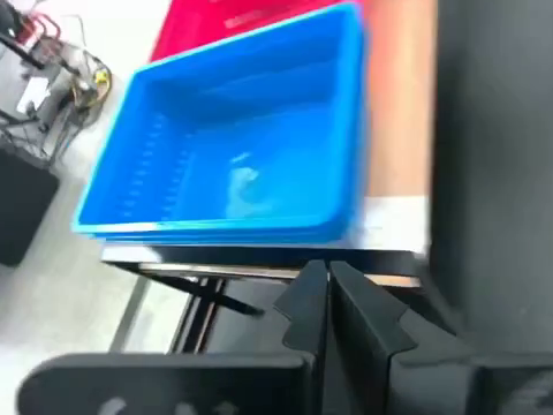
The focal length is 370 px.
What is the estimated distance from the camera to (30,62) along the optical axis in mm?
3103

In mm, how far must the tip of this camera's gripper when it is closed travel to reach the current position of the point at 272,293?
297

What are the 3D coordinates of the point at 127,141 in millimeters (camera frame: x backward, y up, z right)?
(-276, 48, -108)

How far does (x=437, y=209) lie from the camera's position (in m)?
0.331

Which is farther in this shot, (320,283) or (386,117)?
(386,117)

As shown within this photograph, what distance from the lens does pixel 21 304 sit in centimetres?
219.4

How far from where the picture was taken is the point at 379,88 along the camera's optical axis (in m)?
0.236

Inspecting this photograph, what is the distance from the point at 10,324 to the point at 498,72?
262.4cm

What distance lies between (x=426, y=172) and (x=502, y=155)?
6.72 inches

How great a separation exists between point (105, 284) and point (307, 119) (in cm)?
190.2

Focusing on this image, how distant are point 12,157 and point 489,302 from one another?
106.55 inches

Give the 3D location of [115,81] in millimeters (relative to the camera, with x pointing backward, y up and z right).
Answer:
(-2704, 898, -1141)

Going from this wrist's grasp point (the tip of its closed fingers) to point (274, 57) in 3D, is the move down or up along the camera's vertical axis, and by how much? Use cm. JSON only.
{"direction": "up", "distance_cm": 11.9}

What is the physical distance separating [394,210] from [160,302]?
5.352ft

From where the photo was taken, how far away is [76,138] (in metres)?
2.688

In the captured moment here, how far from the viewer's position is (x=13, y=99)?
3.200 m

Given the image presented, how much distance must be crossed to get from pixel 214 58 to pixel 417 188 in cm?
16.3

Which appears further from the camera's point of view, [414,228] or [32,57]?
[32,57]

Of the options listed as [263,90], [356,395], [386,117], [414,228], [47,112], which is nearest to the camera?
[356,395]

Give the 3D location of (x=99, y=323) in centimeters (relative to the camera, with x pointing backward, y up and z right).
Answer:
(-180.7, -55.4, -84.3)

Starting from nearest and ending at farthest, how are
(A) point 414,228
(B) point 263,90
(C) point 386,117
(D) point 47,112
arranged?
(A) point 414,228 < (C) point 386,117 < (B) point 263,90 < (D) point 47,112

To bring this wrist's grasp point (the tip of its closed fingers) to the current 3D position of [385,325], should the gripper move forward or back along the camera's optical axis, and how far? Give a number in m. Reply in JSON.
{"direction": "back", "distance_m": 0.042}

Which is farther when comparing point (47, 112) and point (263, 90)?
point (47, 112)

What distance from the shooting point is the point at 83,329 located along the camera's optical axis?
184.7cm

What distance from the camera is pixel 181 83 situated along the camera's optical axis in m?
0.290

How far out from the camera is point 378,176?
210mm

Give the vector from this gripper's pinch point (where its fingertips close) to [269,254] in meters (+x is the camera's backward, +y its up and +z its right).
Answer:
(-0.100, -0.006, -0.019)
